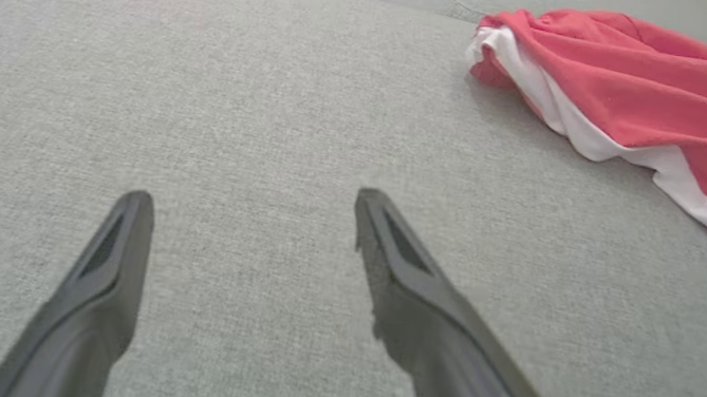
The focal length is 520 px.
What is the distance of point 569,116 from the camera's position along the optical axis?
0.985 ft

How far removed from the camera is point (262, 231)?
0.212 m

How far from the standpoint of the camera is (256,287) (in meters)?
0.195

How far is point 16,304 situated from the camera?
0.163m

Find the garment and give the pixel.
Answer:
(618, 90)

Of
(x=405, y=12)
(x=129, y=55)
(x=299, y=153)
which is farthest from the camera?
(x=405, y=12)

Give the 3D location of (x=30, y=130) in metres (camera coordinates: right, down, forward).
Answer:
(-0.147, -0.031, 0.213)

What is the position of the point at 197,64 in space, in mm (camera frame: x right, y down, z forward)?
(-89, -77, 284)

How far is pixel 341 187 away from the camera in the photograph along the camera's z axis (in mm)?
242

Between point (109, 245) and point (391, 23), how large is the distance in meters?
0.364

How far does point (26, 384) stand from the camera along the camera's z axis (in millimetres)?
59

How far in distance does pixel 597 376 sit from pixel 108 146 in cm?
21.8

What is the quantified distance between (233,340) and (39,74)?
7.05 inches

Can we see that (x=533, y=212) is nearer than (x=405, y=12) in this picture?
Yes

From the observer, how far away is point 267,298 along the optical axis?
194 millimetres

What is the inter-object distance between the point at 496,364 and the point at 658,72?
306 millimetres

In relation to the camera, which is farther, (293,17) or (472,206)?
(293,17)

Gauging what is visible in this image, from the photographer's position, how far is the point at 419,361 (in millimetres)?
82
